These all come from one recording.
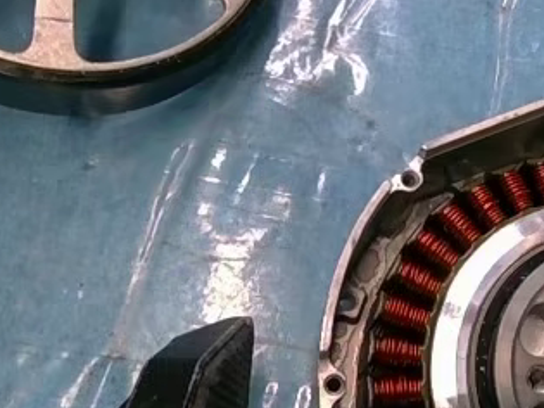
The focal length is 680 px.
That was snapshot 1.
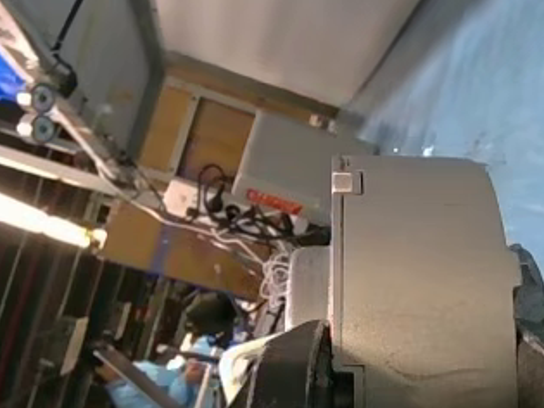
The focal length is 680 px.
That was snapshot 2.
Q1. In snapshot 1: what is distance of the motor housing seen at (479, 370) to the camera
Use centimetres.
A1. 9.8 centimetres

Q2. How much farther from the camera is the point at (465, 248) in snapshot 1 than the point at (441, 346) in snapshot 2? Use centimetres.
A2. 2.3 centimetres

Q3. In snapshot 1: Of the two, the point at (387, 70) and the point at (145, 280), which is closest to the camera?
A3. The point at (145, 280)

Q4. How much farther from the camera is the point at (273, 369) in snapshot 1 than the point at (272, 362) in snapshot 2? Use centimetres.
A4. 4.0 centimetres

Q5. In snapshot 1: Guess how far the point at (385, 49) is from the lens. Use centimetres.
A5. 14.4 centimetres

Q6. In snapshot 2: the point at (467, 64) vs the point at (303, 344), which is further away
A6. The point at (467, 64)

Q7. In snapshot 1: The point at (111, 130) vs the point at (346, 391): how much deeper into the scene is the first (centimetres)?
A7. 2.9 centimetres

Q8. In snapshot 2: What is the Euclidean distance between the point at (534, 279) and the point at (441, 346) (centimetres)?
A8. 2.3 centimetres

